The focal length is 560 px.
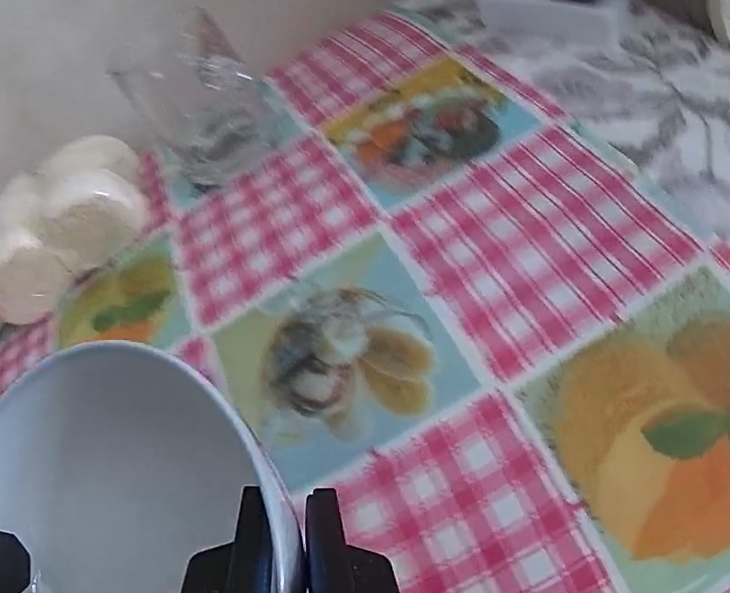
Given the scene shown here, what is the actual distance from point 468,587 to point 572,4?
0.368 meters

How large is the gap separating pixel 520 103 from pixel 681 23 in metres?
0.165

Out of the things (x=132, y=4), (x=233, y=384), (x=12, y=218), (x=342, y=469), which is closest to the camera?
(x=342, y=469)

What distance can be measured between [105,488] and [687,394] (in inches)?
8.61

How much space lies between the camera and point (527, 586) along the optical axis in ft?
0.605

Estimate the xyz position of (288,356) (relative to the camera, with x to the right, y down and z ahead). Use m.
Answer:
(-0.040, 0.031, 0.287)

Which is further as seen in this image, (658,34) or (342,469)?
(658,34)

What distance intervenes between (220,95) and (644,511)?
345 mm

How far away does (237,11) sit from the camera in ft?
1.555

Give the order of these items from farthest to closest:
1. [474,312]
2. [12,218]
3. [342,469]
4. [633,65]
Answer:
1. [12,218]
2. [633,65]
3. [474,312]
4. [342,469]

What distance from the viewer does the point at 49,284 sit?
1.247 ft

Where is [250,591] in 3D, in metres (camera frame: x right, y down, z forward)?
(-0.017, 0.047, 0.080)

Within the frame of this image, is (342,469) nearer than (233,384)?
Yes

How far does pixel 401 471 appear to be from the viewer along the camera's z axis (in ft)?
0.755

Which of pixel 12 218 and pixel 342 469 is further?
pixel 12 218

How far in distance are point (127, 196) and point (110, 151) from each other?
5.4cm

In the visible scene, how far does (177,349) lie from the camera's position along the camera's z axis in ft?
1.049

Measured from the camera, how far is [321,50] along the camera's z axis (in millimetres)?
473

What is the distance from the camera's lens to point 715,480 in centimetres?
18.0

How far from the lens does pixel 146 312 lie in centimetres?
35.0

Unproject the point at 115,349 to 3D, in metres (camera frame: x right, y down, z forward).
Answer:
(-0.061, 0.012, 0.127)

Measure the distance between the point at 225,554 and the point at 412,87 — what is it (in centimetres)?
36.1

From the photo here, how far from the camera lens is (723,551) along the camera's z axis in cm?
16.3
